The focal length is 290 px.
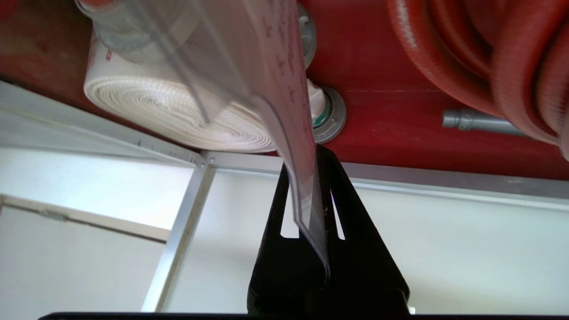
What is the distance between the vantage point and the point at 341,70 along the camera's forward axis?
0.45 meters

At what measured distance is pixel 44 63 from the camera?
301 mm

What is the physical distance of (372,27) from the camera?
0.34 meters

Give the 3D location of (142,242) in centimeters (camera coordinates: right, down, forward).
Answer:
(-34.0, 19.2, 68.0)

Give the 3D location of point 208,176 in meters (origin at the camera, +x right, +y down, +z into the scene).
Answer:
(-0.147, 0.029, 0.545)

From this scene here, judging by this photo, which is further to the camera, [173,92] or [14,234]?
[14,234]

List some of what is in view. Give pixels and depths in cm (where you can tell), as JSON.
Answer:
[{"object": "inspection card", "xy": [285, 88]}, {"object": "rolled hose", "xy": [147, 110], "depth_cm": 35.6}]

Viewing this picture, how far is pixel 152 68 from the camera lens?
28.3 centimetres

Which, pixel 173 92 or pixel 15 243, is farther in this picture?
pixel 15 243

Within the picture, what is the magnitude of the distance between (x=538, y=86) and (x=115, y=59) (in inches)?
13.15

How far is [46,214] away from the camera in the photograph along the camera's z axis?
2.609 ft

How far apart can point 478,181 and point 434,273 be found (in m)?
0.16

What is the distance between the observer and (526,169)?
42.6cm

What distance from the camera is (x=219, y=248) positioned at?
1.749 ft

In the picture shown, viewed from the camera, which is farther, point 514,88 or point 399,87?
point 399,87

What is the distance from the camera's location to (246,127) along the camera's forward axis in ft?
1.32

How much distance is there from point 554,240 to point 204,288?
0.54 m

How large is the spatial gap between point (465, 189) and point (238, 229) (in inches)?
14.60
